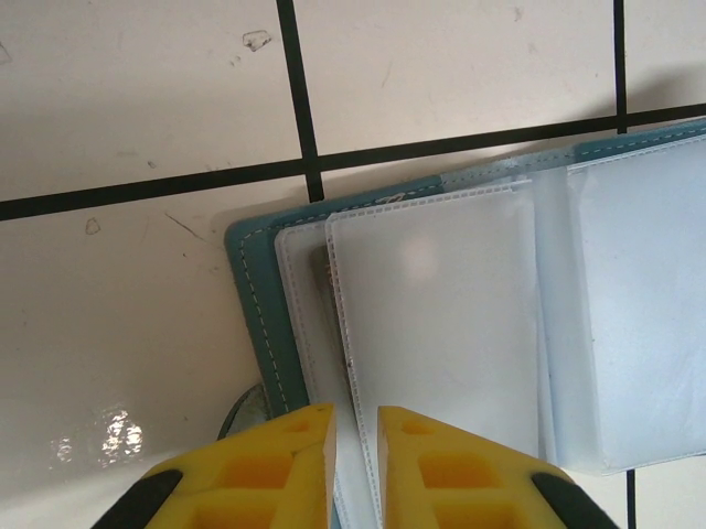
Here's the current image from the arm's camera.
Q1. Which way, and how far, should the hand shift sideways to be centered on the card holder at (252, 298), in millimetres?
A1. 26 millimetres left, more or less.

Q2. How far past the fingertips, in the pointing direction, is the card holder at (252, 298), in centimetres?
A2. 2.5 centimetres more.

